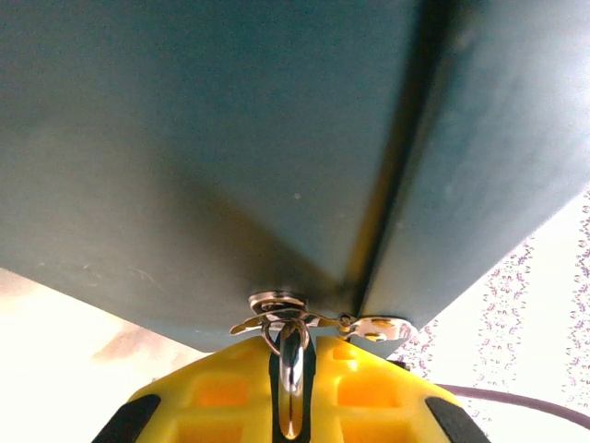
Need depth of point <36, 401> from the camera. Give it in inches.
4.1 in.
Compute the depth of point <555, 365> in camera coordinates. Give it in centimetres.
58.6 cm.
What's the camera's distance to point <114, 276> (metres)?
0.088 m.
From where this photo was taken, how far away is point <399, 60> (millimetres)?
36 mm.
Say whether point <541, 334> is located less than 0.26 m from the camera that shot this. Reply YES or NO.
NO.
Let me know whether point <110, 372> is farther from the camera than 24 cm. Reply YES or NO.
NO.
